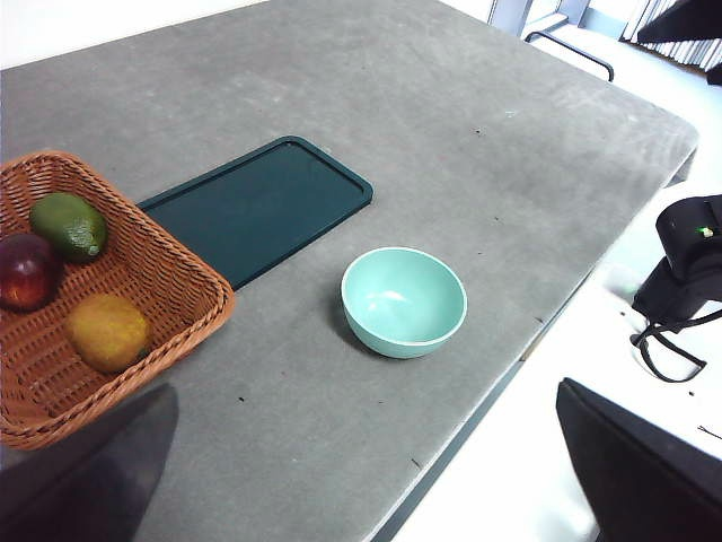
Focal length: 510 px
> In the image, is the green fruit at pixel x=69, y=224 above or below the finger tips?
In the image, the green fruit at pixel x=69, y=224 is above the finger tips.
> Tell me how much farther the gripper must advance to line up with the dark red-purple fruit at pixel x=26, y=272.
Ignoring sideways offset, the dark red-purple fruit at pixel x=26, y=272 is ahead of the fingertips along the approach axis by 29.9 cm.
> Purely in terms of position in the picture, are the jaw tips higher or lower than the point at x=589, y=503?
In the picture, the jaw tips appear higher than the point at x=589, y=503.
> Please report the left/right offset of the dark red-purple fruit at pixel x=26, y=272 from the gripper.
I need to move sideways to line up with the dark red-purple fruit at pixel x=26, y=272, and the move is 28.9 cm left.
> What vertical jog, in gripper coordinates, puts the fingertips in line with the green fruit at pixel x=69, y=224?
The gripper's vertical error to the green fruit at pixel x=69, y=224, expressed in its own frame, is 5.3 cm down.
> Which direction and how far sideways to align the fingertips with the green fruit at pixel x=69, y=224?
I need to move sideways to line up with the green fruit at pixel x=69, y=224, and the move is 27.6 cm left.
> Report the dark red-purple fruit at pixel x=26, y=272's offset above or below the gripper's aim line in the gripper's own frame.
The up/down move of the end effector in its own frame that lines it up with the dark red-purple fruit at pixel x=26, y=272 is 8.1 cm down.
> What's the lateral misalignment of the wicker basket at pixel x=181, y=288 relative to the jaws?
To line the gripper up with the wicker basket at pixel x=181, y=288, it needs to move 17.3 cm left.
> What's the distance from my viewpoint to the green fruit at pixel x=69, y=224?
Seen from the camera, the green fruit at pixel x=69, y=224 lies at a depth of 47.1 cm.
